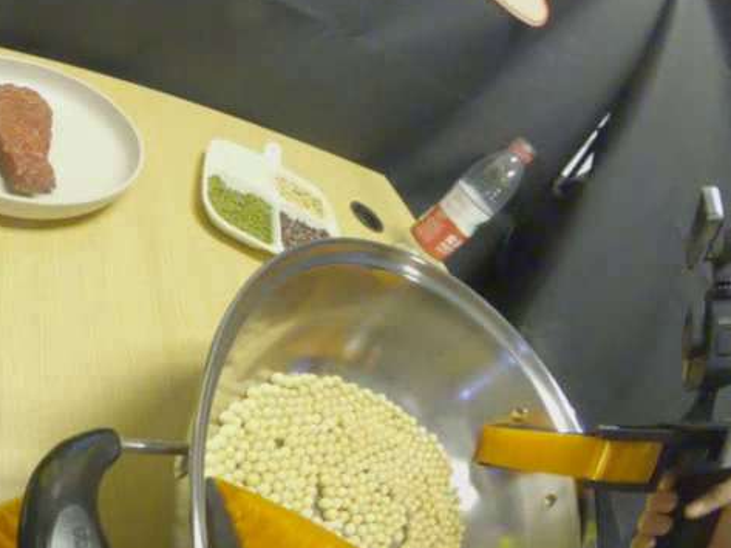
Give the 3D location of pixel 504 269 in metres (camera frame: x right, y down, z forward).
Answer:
(0.319, -0.008, 1.079)

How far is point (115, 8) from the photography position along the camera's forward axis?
0.447m

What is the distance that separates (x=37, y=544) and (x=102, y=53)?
60.9cm

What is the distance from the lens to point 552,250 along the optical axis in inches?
38.90

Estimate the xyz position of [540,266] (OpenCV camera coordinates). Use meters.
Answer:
(0.382, -0.013, 1.009)

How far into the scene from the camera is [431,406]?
0.320 meters

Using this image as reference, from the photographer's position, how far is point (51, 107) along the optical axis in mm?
361

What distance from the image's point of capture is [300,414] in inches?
9.82

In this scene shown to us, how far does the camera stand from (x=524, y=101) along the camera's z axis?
3.036 ft

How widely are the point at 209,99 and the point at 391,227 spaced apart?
33.9 cm

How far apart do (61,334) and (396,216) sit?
61.8 centimetres

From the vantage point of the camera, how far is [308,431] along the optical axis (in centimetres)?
24.5

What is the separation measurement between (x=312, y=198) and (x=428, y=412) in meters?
0.346

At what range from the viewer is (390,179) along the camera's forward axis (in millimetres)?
933

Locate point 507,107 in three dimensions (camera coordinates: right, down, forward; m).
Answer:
(0.315, -0.350, 0.917)

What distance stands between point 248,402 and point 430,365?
0.134 meters

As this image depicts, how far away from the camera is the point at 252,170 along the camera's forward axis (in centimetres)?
52.0

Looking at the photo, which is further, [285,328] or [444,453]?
[444,453]

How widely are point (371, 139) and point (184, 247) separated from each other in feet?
1.742

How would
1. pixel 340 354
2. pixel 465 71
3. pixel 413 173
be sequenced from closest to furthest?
pixel 340 354 < pixel 465 71 < pixel 413 173

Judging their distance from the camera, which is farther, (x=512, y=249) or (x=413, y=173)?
(x=512, y=249)

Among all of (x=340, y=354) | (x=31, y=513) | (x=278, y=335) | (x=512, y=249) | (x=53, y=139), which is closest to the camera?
(x=31, y=513)

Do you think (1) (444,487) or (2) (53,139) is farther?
(2) (53,139)
